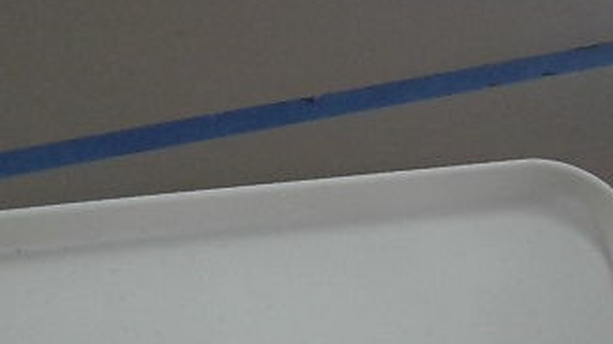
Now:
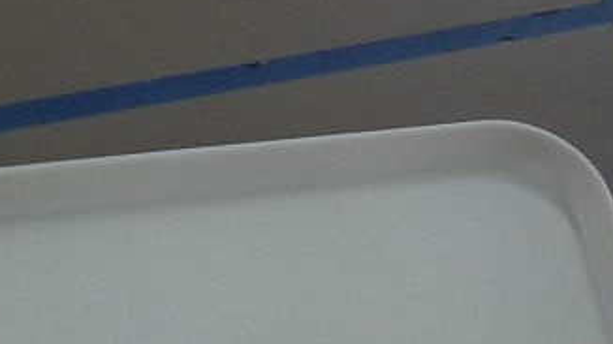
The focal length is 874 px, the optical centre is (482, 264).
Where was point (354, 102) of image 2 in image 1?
[402, 137]
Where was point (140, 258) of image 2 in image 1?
[203, 287]
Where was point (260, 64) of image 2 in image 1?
[315, 100]
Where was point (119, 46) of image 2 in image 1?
[185, 82]
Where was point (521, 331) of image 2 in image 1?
out of view
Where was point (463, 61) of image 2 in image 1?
[507, 96]
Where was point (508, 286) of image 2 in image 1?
[544, 319]
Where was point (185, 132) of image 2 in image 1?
[245, 166]
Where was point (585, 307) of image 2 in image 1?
out of view
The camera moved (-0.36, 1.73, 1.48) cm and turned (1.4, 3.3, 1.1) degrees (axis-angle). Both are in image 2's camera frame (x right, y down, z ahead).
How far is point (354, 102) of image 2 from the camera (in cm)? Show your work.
Match in image 1: (402, 137)
Lens distortion: small
Without the rotation = (402, 137) rotated by (-1.4, -3.3, -1.1) degrees = (349, 160)
Shift in y = 160 - 102 = 58 px
Pixels from centre = 160 - 264 = -104 px
Depth = (focal length * move down - pixels from centre * move ahead) / shift = (874 * 1.73 - (-104) * 1.48) / 58 = (1512.02 - (-153.92)) / 58 = 1665.94 / 58 = 28.7 cm
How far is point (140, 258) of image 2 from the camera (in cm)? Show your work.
Match in image 1: (203, 287)
Lens distortion: small
Without the rotation = (203, 287) rotated by (-1.4, -3.3, -1.1) degrees = (147, 315)
Shift in y = 315 - 258 = 57 px
Pixels from centre = 315 - 264 = 51 px
Depth = (focal length * move down - pixels from centre * move ahead) / shift = (874 * 1.73 - 51 * 1.48) / 57 = (1512.02 - 75.48) / 57 = 1436.54 / 57 = 25.2 cm
